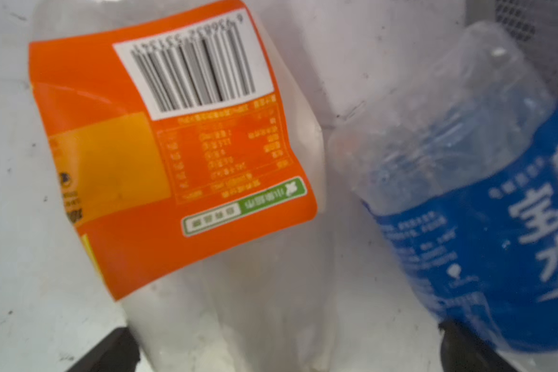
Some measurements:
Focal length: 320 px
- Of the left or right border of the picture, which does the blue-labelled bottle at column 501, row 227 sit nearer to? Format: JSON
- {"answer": "right"}
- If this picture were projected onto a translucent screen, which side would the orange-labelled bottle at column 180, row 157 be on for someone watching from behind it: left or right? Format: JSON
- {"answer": "right"}
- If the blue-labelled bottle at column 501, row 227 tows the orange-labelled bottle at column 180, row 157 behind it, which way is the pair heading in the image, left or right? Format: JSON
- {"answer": "right"}
